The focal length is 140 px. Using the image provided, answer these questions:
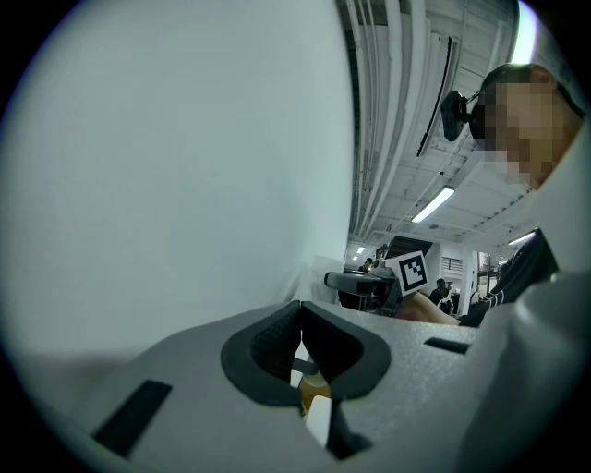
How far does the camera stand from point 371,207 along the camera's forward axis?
97.21 inches

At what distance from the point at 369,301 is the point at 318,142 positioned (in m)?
0.323

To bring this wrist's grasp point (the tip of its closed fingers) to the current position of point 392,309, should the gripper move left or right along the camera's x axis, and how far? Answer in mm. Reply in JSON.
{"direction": "right", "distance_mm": 156}

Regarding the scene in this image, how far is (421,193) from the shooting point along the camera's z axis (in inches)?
73.19

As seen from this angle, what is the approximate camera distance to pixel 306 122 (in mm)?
163

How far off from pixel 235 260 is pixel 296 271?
0.153 m

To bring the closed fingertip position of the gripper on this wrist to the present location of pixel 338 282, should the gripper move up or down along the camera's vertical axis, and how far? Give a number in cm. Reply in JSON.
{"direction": "down", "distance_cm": 2.6}

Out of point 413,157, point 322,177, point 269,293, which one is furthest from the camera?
point 413,157

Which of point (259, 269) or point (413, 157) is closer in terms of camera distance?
point (259, 269)

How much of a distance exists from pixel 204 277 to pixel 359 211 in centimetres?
286.3

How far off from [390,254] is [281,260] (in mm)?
4643

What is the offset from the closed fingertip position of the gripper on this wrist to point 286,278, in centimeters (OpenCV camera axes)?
(-2.2, 1.1, 9.0)

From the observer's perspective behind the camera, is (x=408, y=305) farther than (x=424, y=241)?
No

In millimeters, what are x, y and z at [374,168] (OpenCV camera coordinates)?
(1042, -892, 1619)

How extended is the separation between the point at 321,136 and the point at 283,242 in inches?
8.95

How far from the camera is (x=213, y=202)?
0.235ft

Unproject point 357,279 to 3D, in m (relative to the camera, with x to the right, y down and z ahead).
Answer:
(0.100, 0.072, 0.211)

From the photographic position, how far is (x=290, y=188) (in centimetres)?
16.0

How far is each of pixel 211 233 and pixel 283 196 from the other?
9.0 centimetres

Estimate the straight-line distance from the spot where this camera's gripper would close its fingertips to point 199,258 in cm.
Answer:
8.5

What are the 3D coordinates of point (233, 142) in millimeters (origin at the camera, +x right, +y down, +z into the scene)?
(-39, -57, 73)

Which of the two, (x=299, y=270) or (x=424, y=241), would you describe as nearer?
(x=299, y=270)

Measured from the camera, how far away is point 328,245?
20.60 inches

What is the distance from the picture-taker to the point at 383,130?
1076mm

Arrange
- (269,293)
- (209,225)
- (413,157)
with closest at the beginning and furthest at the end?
(209,225), (269,293), (413,157)

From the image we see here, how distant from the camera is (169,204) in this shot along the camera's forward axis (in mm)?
49

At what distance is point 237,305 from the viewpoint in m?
0.106
